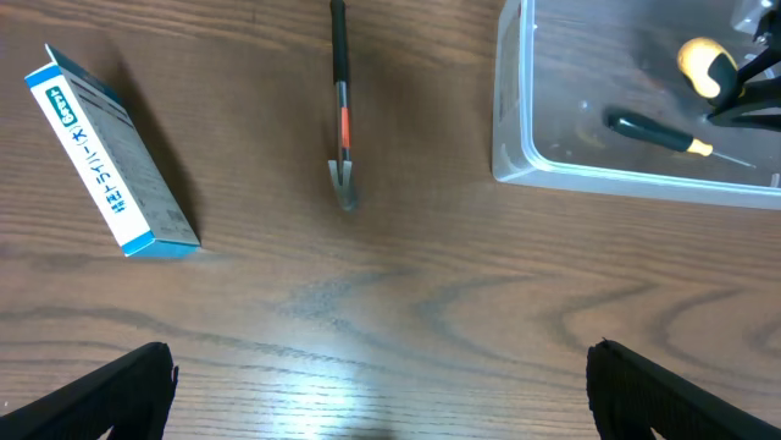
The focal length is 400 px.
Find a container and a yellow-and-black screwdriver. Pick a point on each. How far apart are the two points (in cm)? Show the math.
Container: at (587, 54), depth: about 37.2 cm
Yellow-and-black screwdriver: at (630, 124), depth: about 35.5 cm
Difference in the image plane: about 7.6 cm
Depth difference = 37.2 - 35.5 = 1.7 cm
Straight-line distance = sqrt(difference in the image plane^2 + depth difference^2) = sqrt(7.6^2 + 1.7^2) = 7.8 cm
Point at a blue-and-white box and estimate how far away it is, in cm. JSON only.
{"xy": [86, 111], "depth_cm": 25.2}
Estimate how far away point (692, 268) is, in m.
0.356
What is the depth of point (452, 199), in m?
0.343
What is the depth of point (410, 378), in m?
0.322
